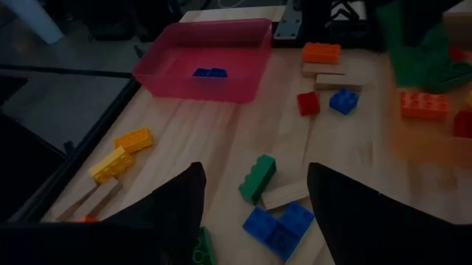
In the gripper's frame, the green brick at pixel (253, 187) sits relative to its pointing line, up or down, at 11 cm down.
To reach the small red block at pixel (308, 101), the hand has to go right.
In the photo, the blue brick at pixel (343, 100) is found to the right of the gripper.
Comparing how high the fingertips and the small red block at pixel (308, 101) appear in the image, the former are lower.
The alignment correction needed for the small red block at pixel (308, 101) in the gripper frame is 11 cm right and 3 cm down.
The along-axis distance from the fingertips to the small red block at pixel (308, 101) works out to 29 cm.
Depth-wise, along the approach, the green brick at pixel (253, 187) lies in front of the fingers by 17 cm.
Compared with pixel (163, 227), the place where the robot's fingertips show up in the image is higher.
